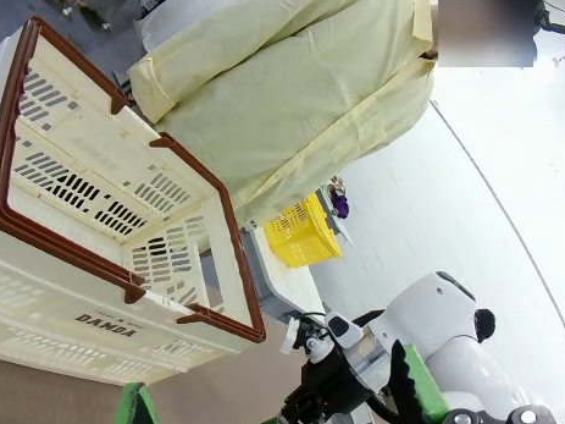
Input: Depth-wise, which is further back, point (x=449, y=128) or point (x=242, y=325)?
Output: point (x=449, y=128)
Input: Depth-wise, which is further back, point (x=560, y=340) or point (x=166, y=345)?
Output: point (x=560, y=340)
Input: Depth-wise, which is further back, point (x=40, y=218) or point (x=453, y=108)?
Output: point (x=453, y=108)
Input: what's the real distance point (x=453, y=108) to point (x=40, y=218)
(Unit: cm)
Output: 506.7 cm
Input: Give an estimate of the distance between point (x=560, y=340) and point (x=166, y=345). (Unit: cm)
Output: 420.3 cm
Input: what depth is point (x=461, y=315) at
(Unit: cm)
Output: 53.5 cm
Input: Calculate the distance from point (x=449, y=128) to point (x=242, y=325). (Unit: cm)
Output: 486.6 cm
